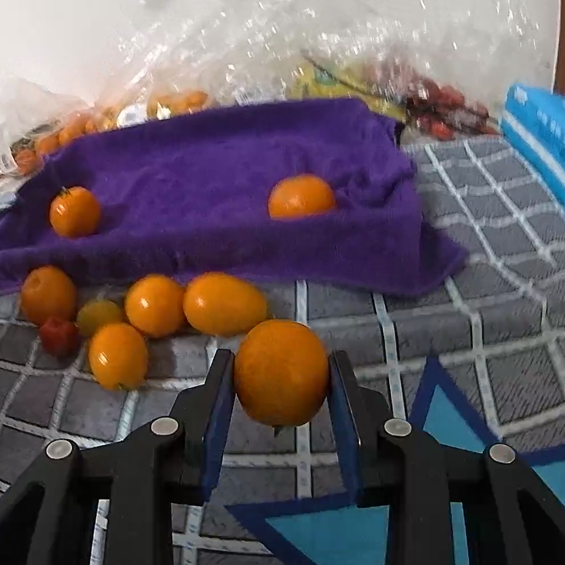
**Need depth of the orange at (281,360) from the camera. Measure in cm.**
Its depth is about 10.3 cm.

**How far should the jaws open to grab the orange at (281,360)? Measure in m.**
roughly 0.030 m

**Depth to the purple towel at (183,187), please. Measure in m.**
I'd say 0.290 m.

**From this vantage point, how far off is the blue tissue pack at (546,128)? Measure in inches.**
I'd say 8.6 in.

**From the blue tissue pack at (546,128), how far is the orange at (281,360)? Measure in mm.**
Somewhere around 294 mm.

